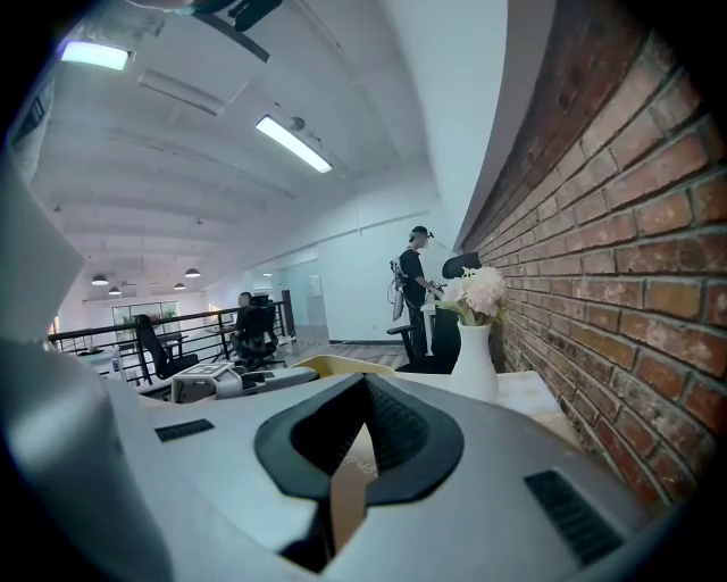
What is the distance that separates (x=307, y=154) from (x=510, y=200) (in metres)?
2.426

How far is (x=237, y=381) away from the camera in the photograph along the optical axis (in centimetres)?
15.4

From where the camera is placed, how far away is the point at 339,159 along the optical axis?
2560 millimetres

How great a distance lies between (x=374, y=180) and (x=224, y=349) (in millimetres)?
4186

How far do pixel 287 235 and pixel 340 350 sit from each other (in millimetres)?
2937

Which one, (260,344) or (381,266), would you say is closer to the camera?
(260,344)

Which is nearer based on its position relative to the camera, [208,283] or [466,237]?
[466,237]

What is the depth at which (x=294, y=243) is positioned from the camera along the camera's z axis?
3797mm

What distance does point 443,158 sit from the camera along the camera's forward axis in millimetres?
1160

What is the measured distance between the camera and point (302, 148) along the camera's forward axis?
178.6cm

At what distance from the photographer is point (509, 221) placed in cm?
64.9

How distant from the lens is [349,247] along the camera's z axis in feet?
10.558

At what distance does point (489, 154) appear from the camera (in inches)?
16.64

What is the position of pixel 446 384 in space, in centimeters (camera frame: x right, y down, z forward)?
(22.8, 26.8, 41.6)

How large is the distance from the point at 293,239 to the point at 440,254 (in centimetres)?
320.0

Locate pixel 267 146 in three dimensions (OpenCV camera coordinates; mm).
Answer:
(-1560, -2284, 2043)

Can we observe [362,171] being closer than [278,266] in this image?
Yes

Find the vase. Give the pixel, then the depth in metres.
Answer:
[474, 352], 0.263 metres
